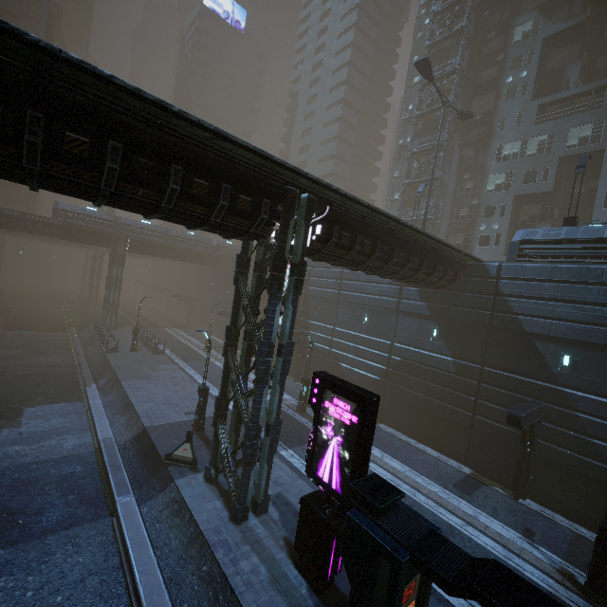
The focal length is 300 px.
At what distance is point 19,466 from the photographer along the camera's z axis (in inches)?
534

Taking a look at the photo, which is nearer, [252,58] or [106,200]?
[106,200]

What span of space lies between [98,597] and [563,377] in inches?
798

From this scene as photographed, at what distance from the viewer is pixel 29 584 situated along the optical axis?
29.0 feet

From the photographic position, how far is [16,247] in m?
73.6

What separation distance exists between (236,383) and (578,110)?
36.4 meters

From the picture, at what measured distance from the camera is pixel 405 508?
776cm

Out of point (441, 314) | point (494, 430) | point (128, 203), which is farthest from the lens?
point (441, 314)

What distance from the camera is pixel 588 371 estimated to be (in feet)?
46.7

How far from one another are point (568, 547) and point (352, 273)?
63.3 feet

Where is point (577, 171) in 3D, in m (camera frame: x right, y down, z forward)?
(15.69, -7.59, 17.41)

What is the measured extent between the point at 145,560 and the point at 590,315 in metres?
20.3

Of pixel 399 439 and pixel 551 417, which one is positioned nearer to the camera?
pixel 551 417

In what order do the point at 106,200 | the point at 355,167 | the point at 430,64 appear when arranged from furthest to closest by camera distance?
1. the point at 355,167
2. the point at 430,64
3. the point at 106,200

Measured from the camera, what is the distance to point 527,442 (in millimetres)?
14750

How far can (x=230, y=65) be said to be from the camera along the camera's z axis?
67.8 meters

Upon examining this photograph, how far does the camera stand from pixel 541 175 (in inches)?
1105

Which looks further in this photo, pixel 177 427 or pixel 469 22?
pixel 469 22

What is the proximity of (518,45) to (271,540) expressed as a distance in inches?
1795

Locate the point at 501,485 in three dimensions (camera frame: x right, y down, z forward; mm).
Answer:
(10608, 9743, 16281)

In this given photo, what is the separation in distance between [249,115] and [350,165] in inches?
1348

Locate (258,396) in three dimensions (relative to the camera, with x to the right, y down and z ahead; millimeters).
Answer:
(-1585, 3287, 10680)

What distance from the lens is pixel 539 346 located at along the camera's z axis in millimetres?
15711
